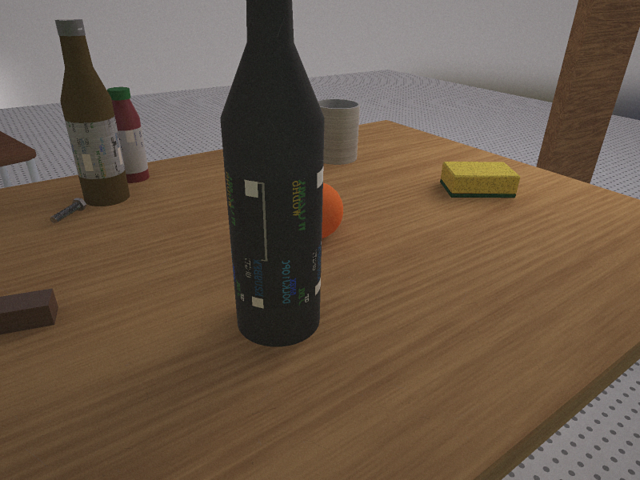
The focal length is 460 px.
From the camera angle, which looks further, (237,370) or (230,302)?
(230,302)

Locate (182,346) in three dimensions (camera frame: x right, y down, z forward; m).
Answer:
(-0.117, 0.091, 0.394)

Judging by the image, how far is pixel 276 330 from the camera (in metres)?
0.388

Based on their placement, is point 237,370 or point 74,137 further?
point 74,137

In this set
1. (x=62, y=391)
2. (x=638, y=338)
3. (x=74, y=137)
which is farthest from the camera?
(x=74, y=137)

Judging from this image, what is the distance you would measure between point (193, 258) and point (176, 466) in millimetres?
262

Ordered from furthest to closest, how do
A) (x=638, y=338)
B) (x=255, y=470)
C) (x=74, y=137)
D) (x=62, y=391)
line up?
(x=74, y=137)
(x=638, y=338)
(x=62, y=391)
(x=255, y=470)

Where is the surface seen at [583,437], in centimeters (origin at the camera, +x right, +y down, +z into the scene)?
(66.7, 49.9, 117.2)

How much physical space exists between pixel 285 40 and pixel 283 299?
192 mm

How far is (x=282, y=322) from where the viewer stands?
1.262 feet

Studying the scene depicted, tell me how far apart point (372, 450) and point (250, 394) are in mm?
99

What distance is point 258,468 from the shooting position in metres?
0.296

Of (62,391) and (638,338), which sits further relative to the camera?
(638,338)

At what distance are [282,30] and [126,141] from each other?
46.4 cm

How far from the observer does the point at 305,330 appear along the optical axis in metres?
0.400

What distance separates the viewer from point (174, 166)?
78.5cm

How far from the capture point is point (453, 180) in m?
0.676

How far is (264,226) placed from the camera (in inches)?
13.44

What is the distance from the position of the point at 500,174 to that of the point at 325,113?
295mm

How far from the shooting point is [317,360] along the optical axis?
38.3 cm

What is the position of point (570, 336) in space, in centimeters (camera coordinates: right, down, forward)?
(22.5, 8.6, 41.6)

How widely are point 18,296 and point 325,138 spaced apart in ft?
1.698

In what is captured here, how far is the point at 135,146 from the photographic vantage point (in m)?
0.694
